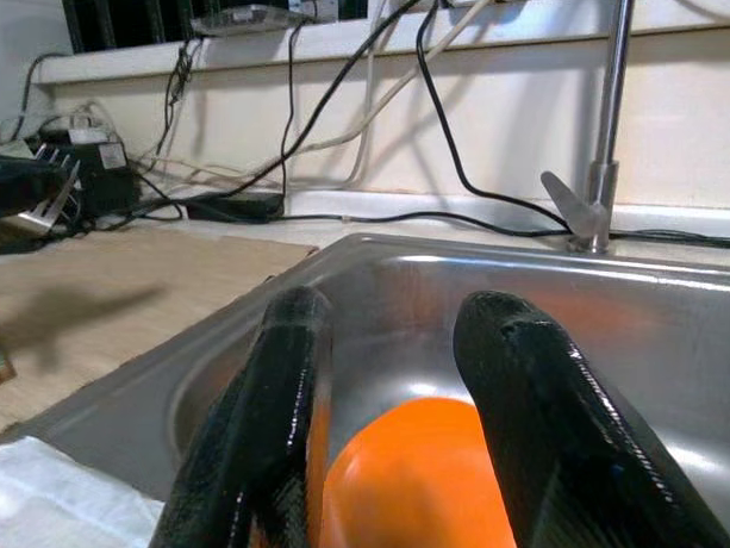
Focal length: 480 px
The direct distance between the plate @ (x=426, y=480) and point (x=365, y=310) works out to 0.19m.
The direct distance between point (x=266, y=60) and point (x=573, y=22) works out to 0.36m.
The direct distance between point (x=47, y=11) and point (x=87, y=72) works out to 0.18m.
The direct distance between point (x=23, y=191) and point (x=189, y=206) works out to 0.43m.
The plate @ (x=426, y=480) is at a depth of 0.37m.
